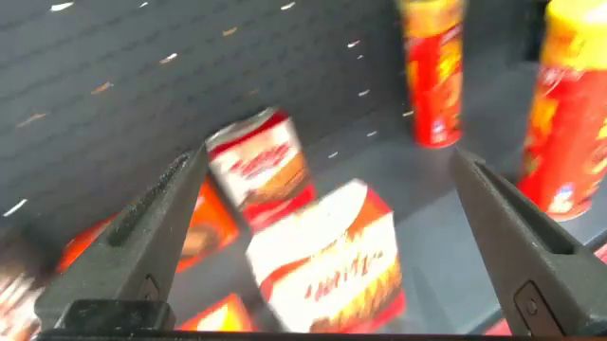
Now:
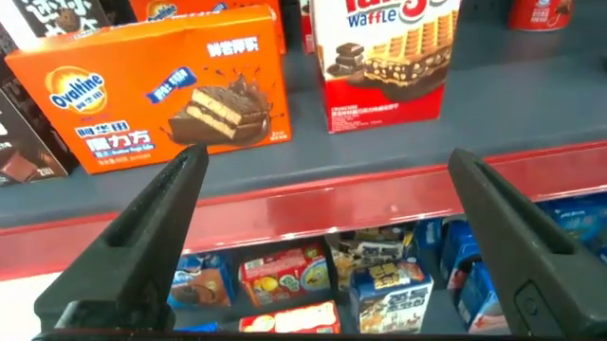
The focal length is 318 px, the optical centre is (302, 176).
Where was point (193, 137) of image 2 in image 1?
out of view
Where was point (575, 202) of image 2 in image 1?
hidden
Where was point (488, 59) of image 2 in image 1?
[418, 197]
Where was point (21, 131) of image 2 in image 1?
out of view
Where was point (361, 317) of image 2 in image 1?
out of view
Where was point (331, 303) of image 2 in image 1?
out of view
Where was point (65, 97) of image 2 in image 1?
out of view
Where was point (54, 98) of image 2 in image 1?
out of view
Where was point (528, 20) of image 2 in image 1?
[433, 141]
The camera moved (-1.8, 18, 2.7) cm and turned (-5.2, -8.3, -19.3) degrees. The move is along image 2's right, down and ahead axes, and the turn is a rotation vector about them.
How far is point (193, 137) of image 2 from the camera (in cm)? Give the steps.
Same point in image 1: out of view, so can't triangulate
Depth by eye ≈ 25.0 cm
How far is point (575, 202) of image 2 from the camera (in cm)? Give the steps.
Same point in image 1: hidden, so can't triangulate
Depth by eye ≈ 51.9 cm
